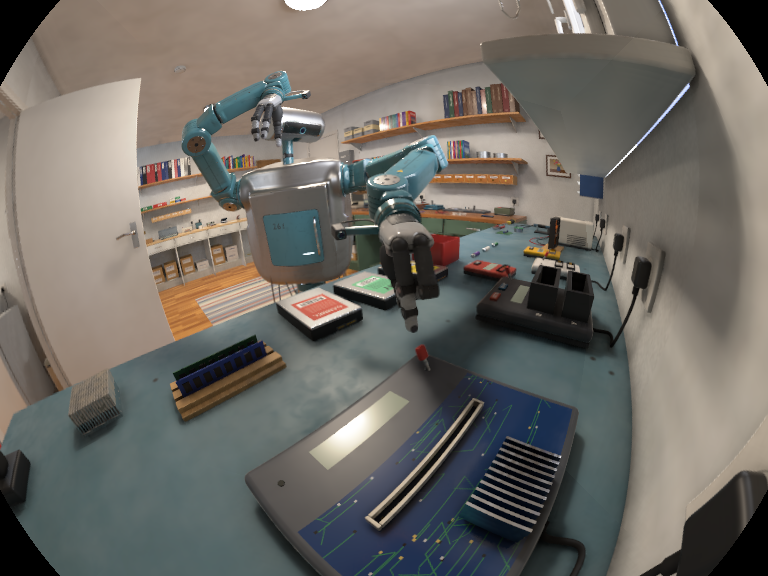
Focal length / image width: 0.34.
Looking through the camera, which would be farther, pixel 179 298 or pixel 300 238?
pixel 179 298

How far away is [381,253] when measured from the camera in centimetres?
30.9

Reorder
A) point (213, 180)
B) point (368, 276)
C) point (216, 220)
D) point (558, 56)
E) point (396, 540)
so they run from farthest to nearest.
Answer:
point (216, 220)
point (213, 180)
point (368, 276)
point (558, 56)
point (396, 540)

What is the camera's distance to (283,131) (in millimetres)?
646

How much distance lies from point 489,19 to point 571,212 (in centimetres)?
177.2

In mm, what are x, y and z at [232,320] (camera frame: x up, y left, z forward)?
(-65, 304, 461)

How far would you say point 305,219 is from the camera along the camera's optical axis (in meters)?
0.815

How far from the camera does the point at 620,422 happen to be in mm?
175

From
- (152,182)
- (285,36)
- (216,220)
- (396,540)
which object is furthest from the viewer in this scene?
(216,220)

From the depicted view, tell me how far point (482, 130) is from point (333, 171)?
2145 mm

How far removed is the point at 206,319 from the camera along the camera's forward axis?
2.213 m

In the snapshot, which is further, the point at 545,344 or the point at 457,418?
the point at 545,344

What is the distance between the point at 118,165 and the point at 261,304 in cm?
193.3

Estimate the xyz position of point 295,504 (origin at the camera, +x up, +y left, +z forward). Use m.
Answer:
(-0.149, 0.061, 0.129)

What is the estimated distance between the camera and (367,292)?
500 millimetres

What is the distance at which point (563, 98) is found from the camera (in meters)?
0.215

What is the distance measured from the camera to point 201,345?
14.64 inches

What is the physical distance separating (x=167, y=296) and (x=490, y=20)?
4.839 meters

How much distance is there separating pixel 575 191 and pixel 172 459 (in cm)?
268.9

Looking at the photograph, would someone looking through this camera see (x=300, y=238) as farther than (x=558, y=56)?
Yes

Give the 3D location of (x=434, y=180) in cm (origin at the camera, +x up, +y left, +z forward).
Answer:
(112.2, -52.7, 253.7)

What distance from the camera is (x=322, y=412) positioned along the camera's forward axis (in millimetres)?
254

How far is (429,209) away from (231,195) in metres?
2.110
